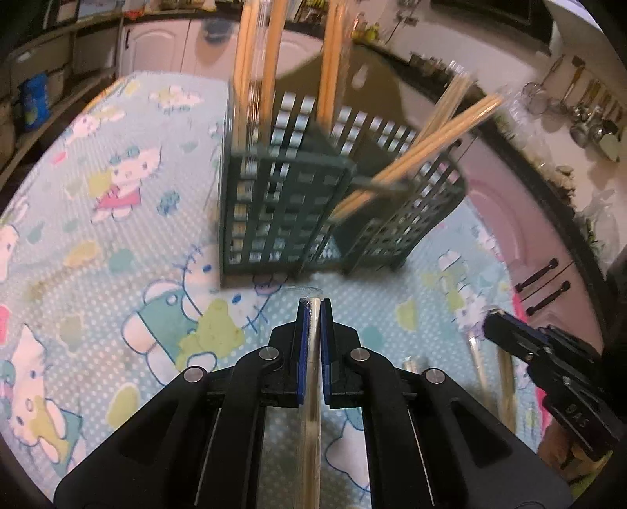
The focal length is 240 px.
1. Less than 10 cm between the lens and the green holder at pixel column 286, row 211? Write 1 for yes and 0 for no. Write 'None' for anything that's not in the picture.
0
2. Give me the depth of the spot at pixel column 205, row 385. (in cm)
6.5 cm
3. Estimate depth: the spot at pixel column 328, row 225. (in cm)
16.1 cm
